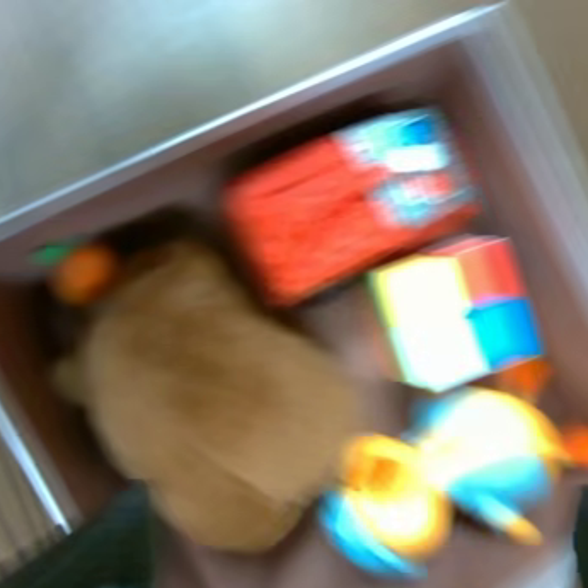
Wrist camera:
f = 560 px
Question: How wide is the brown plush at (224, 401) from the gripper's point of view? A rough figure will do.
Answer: ~7 cm

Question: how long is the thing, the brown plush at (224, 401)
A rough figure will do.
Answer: ~10 cm

